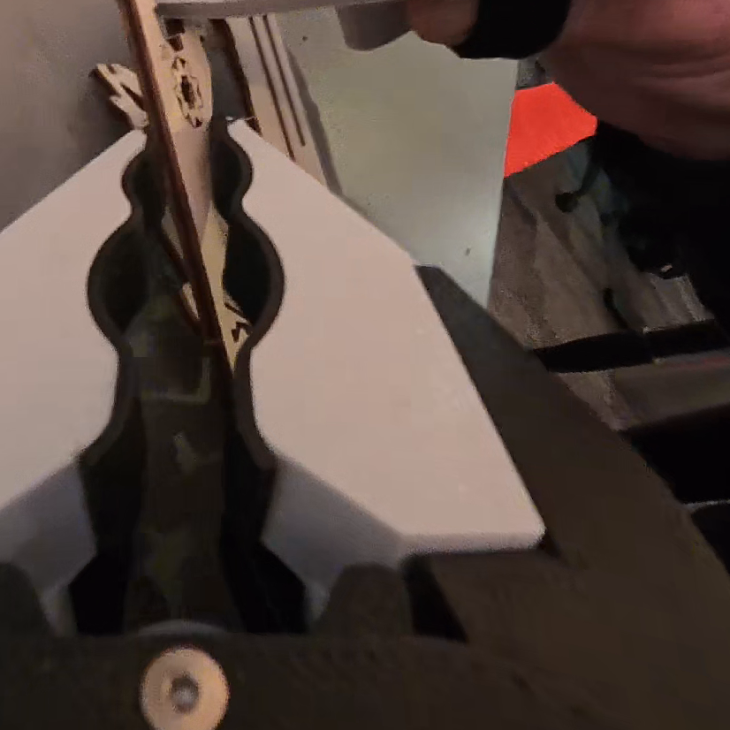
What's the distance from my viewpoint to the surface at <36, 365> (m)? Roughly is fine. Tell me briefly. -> 0.07 m from the camera.
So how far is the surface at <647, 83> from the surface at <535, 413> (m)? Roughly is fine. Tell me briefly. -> About 0.18 m apart.
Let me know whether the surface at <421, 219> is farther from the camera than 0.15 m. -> Yep.
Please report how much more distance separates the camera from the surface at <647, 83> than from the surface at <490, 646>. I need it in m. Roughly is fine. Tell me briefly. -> 0.16 m, approximately.
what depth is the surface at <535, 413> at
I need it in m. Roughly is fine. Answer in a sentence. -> The surface at <535, 413> sits about 0.08 m away.
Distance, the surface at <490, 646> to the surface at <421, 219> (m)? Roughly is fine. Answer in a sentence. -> It's about 0.23 m.
